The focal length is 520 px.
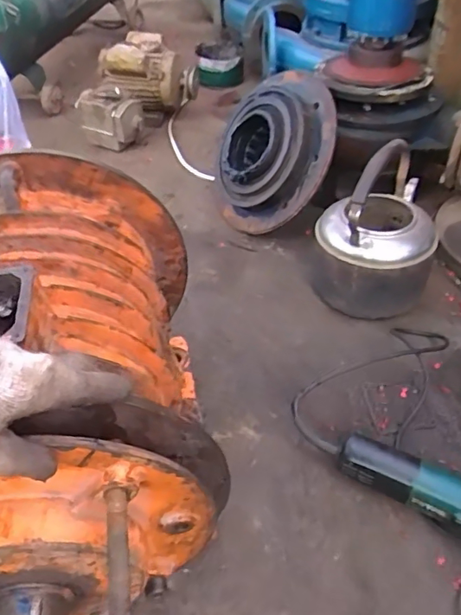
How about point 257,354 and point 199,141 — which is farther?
point 199,141

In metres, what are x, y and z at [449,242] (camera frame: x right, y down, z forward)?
(0.436, -0.129, 1.033)

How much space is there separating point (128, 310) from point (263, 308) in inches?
17.03

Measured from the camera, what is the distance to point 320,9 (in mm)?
1271

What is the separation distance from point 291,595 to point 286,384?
30.3 cm

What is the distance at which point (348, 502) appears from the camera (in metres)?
0.697

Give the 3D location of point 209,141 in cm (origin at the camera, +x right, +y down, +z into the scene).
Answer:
(-5.9, -47.2, 148.7)

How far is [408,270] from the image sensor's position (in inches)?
33.07

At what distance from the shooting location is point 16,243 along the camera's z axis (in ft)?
1.924

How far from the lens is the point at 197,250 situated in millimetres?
1142

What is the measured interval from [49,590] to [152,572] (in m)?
0.137

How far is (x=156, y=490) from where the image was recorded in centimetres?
45.0

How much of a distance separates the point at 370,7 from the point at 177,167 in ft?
1.930

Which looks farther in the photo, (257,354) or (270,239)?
(270,239)

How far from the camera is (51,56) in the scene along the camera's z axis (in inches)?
80.12

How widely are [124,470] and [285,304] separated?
1.976 ft

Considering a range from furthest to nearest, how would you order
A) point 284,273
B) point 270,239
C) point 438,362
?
point 270,239 → point 284,273 → point 438,362

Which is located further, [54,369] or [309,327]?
[309,327]

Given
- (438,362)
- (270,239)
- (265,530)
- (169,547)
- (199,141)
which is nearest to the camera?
(169,547)

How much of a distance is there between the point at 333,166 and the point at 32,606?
3.134 ft

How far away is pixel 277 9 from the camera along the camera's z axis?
153.1 cm

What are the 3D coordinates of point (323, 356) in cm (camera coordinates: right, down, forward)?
(15.3, 8.1, 85.5)

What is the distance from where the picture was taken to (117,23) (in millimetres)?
2154
